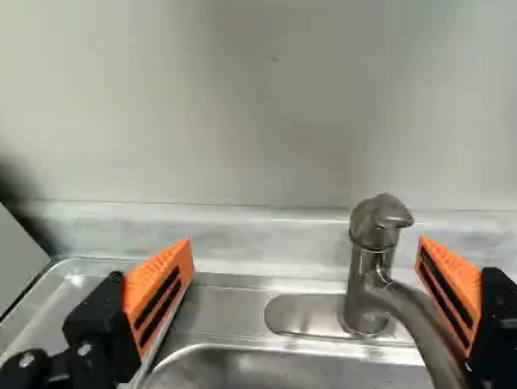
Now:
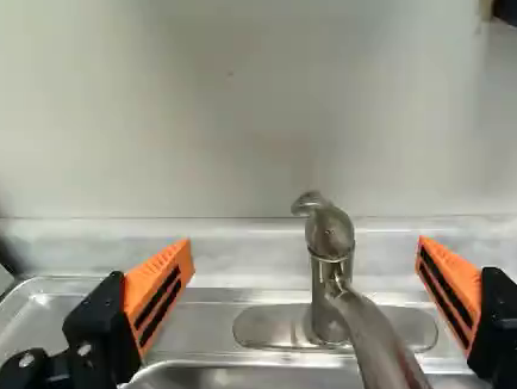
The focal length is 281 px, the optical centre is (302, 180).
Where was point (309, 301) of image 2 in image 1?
[343, 291]
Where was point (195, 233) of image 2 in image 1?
[228, 220]
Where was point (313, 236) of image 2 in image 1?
[362, 226]
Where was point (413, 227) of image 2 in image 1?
[452, 221]
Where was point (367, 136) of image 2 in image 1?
[409, 127]
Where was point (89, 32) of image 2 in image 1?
[138, 15]
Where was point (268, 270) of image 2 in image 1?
[298, 259]
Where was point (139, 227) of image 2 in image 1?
[173, 212]
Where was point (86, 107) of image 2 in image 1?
[129, 91]
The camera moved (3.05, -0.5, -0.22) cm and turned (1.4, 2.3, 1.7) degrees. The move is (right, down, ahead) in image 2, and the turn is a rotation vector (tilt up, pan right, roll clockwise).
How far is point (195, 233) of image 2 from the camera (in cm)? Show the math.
In image 1: (228, 220)
Lens distortion: small
With the camera's turn undone = (228, 220) rotated by (-1.4, -2.3, -1.7) degrees = (217, 230)
Parallax in x = 217 - 195 = 22 px
Pixels from centre = 217 - 302 = -85 px
Depth = (focal length * move right - pixels from centre * move ahead) / parallax = (281 * 3.05 - (-85) * (-0.22)) / 22 = (857.05 - 18.7) / 22 = 838.35 / 22 = 38.1 cm
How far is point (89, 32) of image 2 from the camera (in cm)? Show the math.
In image 1: (138, 15)
Lens distortion: small
With the camera's turn undone = (138, 15) rotated by (-1.4, -2.3, -1.7) degrees = (120, 25)
Parallax in x = 120 - 89 = 31 px
Pixels from centre = 120 - 302 = -182 px
Depth = (focal length * move right - pixels from centre * move ahead) / parallax = (281 * 3.05 - (-182) * (-0.22)) / 31 = (857.05 - 40.04) / 31 = 817.01 / 31 = 26.4 cm
